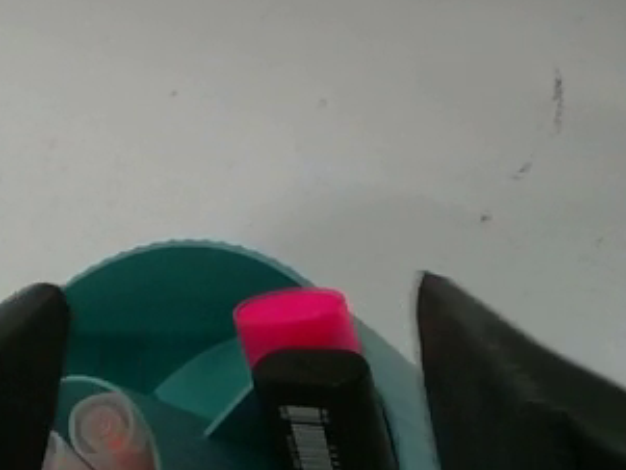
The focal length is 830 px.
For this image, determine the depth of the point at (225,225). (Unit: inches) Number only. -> 13.6
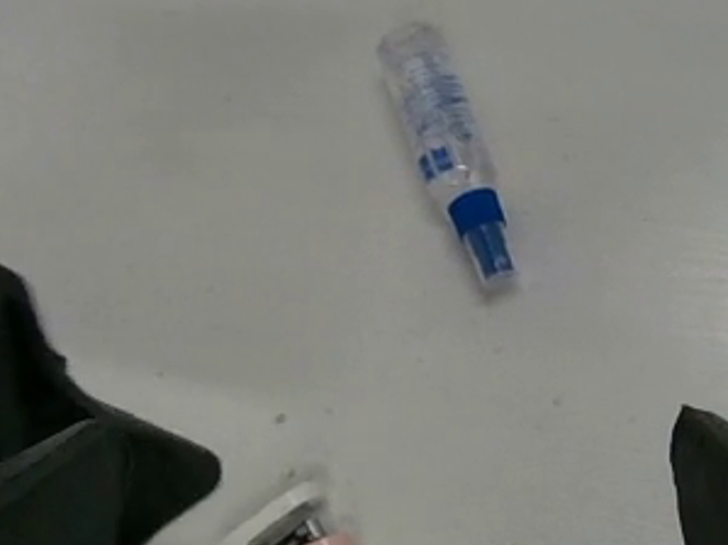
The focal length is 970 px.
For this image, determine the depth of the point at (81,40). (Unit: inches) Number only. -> 22.0
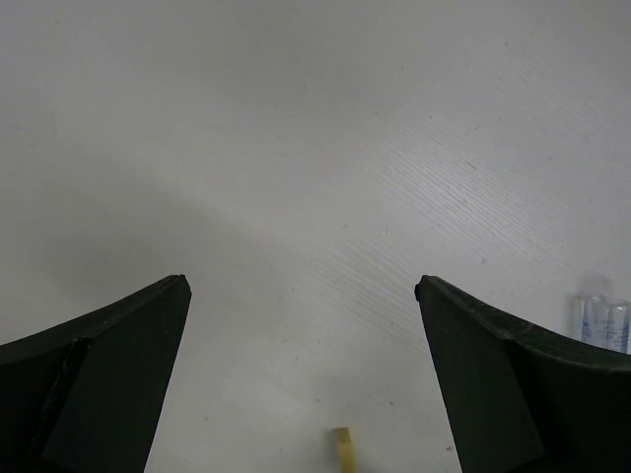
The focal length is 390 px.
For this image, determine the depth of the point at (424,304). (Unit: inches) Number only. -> 5.8
